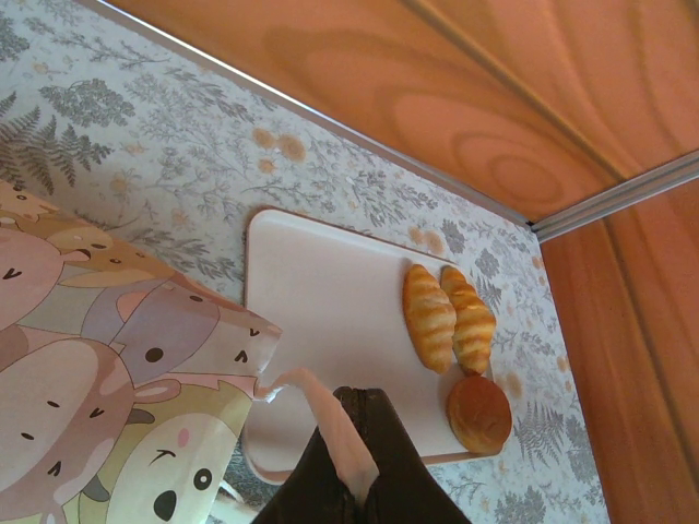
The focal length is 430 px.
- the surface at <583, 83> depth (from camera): 0.610 metres
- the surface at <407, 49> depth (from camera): 0.545 metres
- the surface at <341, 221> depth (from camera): 0.543 metres
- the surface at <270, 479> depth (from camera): 0.360 metres
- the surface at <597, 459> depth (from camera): 0.746 metres
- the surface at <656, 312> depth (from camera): 0.747 metres
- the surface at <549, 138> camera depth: 0.713 metres
